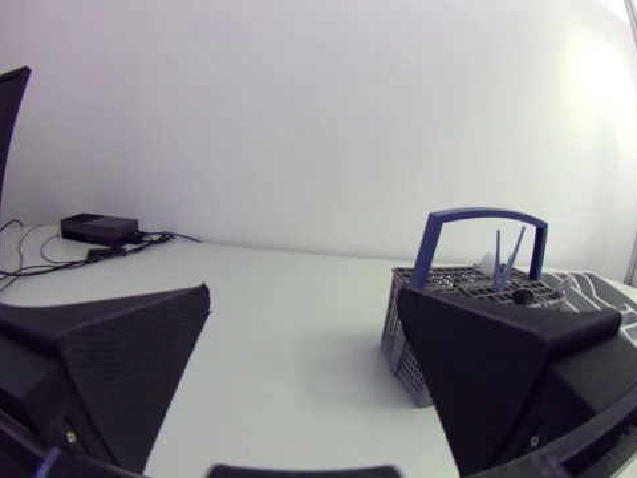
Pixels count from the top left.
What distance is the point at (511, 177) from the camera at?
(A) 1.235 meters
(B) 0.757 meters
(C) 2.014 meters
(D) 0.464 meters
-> B
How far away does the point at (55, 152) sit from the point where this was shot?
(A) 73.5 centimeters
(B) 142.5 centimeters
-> A
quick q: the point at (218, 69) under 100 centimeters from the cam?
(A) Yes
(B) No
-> A
